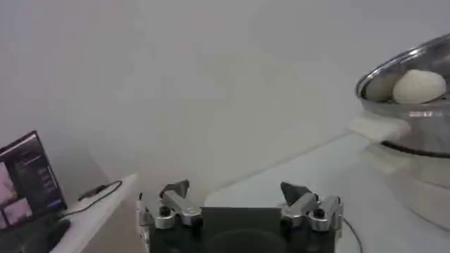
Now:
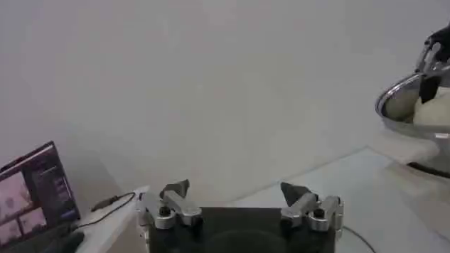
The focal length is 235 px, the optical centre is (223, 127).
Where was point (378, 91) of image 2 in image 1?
[360, 75]
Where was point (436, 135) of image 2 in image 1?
[410, 114]
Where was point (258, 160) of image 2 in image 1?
[245, 147]
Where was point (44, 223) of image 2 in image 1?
[30, 213]
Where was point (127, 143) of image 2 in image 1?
[113, 132]
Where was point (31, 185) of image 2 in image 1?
[15, 176]
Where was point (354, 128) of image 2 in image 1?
[338, 114]
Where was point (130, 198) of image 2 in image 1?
[116, 187]
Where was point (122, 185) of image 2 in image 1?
[109, 174]
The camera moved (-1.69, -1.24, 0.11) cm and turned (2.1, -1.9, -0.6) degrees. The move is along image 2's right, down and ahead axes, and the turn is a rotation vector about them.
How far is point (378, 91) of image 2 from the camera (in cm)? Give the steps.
Match in image 1: (360, 75)
Lens distortion: small
Corrected for the turn = (360, 75) rotated by (-2.1, 1.9, 0.6) degrees = (370, 85)
Parallax in x = 370 − 378 = -8 px, too small to triangulate
Estimated depth ≈ 64.9 cm
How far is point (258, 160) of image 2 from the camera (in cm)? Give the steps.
Match in image 1: (245, 147)
Lens distortion: small
Corrected for the turn = (245, 147) rotated by (-2.1, 1.9, 0.6) degrees = (253, 156)
Parallax in x = 253 − 258 = -5 px, too small to triangulate
Estimated depth ≈ 75.1 cm
